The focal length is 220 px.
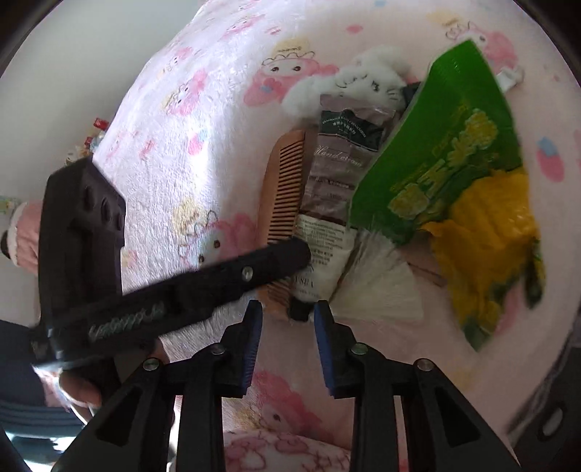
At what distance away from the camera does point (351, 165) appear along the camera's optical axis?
109mm

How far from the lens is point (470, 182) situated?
77 millimetres

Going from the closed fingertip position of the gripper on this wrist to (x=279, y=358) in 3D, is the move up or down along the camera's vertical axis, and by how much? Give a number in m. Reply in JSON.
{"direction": "down", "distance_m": 0.035}

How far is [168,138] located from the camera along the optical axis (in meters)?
0.20

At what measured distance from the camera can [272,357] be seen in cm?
13.9

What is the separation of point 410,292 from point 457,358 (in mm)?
49

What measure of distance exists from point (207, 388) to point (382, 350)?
3.62 inches

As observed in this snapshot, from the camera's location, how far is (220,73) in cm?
18.8

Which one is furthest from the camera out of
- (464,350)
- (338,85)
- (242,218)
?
(242,218)

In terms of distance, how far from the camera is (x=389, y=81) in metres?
0.10

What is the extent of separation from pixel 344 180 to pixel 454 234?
0.06 meters

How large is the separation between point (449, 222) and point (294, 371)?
0.12 meters

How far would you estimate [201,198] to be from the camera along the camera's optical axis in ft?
0.56

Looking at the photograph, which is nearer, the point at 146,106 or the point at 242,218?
the point at 242,218

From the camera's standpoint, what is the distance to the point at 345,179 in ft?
0.36

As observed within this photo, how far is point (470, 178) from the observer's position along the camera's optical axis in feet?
0.25

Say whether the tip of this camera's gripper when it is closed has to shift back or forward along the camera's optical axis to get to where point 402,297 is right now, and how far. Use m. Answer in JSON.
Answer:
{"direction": "back", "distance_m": 0.025}

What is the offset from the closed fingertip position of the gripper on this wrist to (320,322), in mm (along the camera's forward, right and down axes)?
(-30, 13, -3)

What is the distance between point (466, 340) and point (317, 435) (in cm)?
11.6

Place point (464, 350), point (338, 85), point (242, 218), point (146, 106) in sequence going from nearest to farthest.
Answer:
point (464, 350), point (338, 85), point (242, 218), point (146, 106)

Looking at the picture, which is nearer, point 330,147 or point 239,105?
point 330,147

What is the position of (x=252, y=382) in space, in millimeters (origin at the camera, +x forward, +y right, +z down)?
(143, -27, 97)

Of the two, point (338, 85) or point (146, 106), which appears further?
point (146, 106)

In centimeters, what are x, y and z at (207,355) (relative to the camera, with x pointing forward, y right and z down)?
(7.4, -3.0, 3.9)

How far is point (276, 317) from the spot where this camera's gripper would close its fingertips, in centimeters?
1.3

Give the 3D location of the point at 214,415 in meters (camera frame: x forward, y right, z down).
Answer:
(0.050, -0.022, 0.048)

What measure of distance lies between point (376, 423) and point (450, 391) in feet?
0.10
